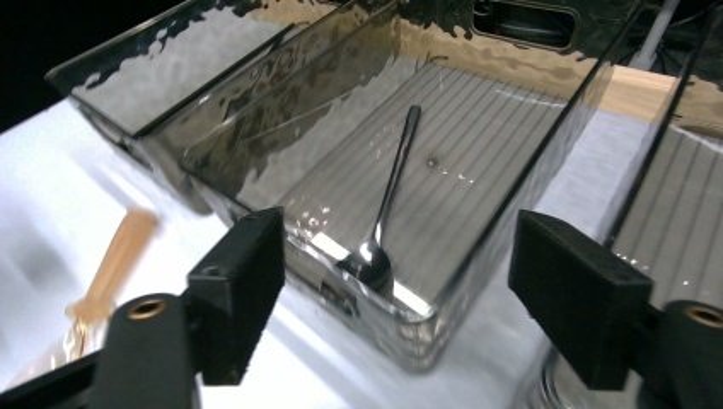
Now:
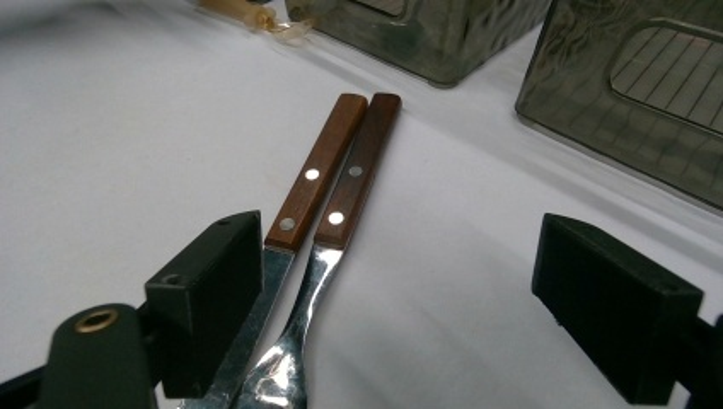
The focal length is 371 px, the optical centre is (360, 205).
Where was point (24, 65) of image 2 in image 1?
out of view
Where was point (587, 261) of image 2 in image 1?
on the gripper
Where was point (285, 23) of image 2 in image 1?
hidden
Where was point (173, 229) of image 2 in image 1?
out of view
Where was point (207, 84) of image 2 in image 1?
hidden
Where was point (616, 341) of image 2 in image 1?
on the gripper
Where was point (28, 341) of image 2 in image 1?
out of view
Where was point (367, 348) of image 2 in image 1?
out of view
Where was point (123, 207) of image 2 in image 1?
out of view
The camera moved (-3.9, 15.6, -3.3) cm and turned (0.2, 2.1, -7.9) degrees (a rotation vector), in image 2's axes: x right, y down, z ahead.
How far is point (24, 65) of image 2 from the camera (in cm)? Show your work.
In image 1: out of view, so can't triangulate
Depth by eye ≈ 25.3 cm
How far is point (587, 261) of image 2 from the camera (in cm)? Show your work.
In image 1: it moves with the camera, so can't triangulate
Depth by eye ≈ 7.8 cm
